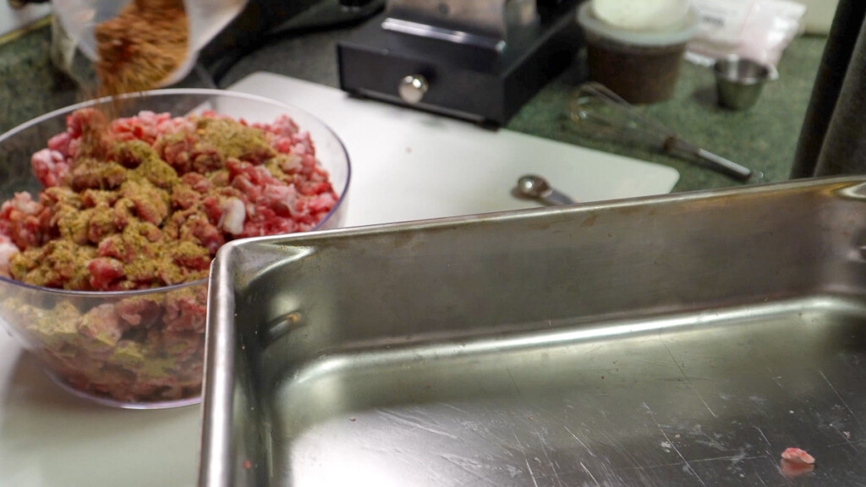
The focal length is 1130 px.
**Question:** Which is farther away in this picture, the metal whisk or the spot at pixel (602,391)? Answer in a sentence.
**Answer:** Of the metal whisk and the spot at pixel (602,391), the one farther from the camera is the metal whisk.

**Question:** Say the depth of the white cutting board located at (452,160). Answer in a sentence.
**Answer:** The white cutting board located at (452,160) is at a depth of 114.9 cm.

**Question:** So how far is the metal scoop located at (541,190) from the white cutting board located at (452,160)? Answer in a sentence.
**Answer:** The estimated distance from the white cutting board located at (452,160) to the metal scoop located at (541,190) is 11.6 cm.

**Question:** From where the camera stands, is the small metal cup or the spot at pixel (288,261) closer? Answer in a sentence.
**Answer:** Of the spot at pixel (288,261) and the small metal cup, the one nearer the lens is the spot at pixel (288,261).

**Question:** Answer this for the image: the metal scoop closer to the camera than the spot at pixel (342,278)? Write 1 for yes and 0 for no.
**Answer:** 0

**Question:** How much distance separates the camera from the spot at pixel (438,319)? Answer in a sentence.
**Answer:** The image puts the spot at pixel (438,319) at a depth of 84.1 cm.

